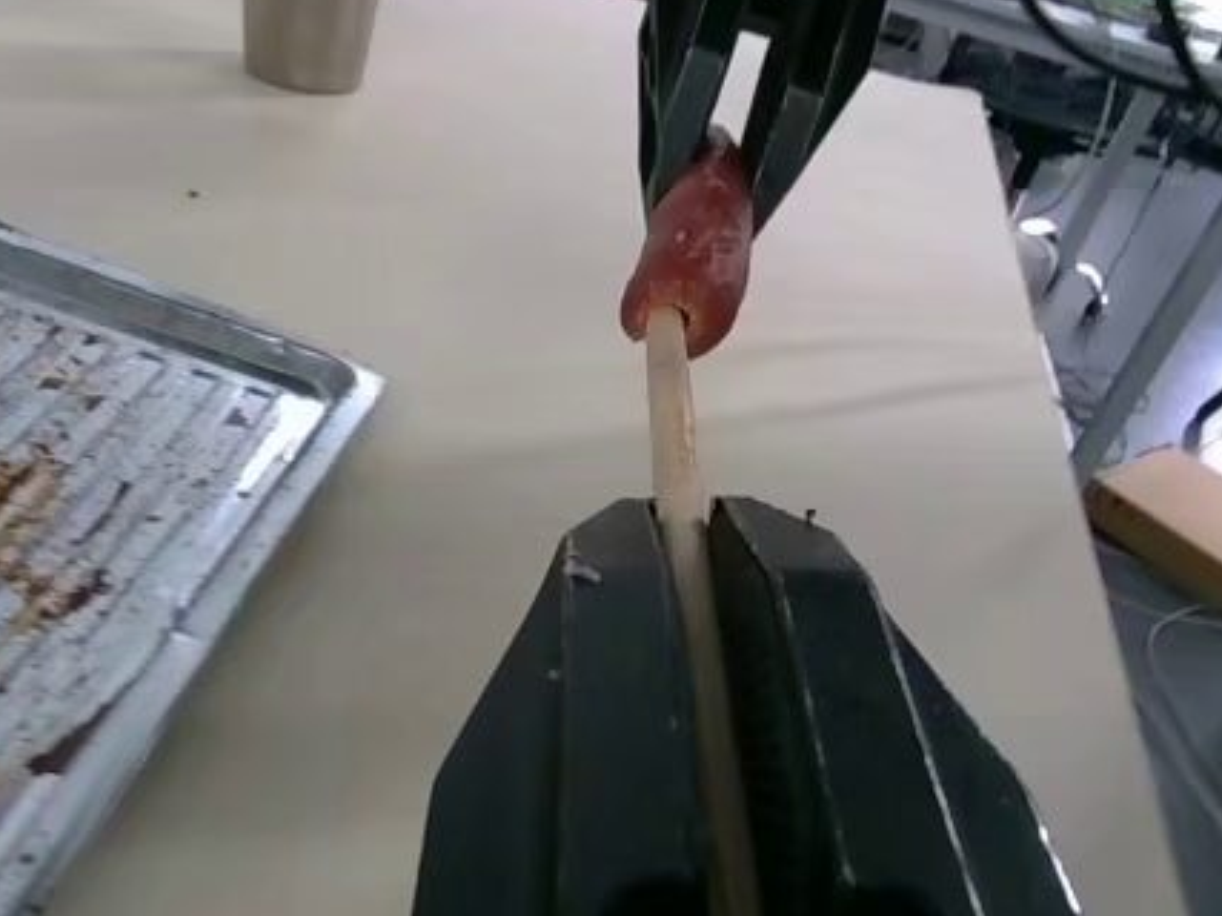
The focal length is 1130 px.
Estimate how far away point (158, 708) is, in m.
0.174
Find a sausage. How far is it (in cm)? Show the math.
Position in the image: (702, 227)
Edges: (651, 225), (748, 260)
Span in the image = √((748 - 651)² + (260 - 225)²) = 103 px
Physical span ≈ 1.5 cm
Distance = focal length · physical span / span in the image = 1130 · 1.5 / 103 = 16.5 cm
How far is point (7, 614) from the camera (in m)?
0.188
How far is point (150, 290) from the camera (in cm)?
27.1
